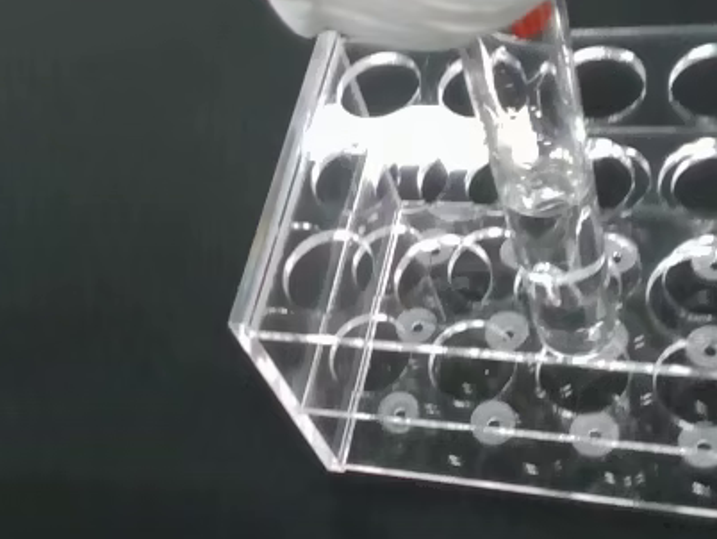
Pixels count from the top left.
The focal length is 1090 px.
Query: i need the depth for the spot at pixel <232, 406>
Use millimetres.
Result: 302 mm
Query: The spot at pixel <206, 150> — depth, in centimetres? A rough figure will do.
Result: 36 cm
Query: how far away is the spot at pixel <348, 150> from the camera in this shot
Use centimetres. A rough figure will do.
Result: 28 cm
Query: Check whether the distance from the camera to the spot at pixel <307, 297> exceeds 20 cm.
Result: yes
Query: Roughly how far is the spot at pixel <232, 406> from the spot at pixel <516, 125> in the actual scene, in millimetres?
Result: 142 mm
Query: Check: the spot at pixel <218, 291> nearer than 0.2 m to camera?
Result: no
